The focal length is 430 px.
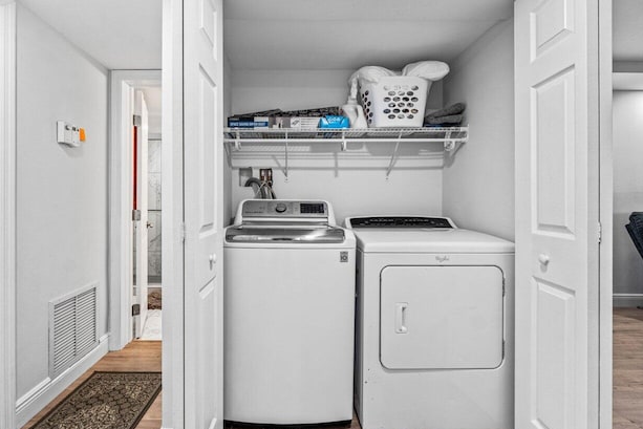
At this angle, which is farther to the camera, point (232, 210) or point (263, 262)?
point (232, 210)

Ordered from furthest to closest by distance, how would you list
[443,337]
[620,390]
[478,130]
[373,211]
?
[373,211], [478,130], [443,337], [620,390]

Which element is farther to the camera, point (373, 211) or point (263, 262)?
point (373, 211)

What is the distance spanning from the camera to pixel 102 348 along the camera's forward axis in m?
3.10

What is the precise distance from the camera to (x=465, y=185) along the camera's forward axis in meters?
2.60

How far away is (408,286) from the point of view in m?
2.02

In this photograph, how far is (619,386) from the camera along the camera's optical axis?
1.46 m

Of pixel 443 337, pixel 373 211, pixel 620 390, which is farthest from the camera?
pixel 373 211

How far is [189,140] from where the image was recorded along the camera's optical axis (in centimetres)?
141

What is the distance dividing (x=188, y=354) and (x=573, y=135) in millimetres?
1494

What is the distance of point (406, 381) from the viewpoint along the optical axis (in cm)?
203

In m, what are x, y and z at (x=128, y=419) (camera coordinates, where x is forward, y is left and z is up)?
(2.28, 1.01, -1.07)

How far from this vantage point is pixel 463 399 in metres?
2.03

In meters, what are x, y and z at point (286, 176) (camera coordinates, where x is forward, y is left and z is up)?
(2.88, 0.23, 0.25)

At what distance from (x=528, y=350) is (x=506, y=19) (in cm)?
156

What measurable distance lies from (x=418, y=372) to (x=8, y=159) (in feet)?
7.00

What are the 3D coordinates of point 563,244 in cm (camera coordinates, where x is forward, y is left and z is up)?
(154, -86, -11)

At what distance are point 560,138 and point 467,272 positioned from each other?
2.42ft

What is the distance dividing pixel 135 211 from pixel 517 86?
9.42 ft

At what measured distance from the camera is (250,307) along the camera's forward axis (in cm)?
205

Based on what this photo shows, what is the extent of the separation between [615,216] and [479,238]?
2.55 feet

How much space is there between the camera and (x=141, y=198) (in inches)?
140

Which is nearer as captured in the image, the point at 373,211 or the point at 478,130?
the point at 478,130
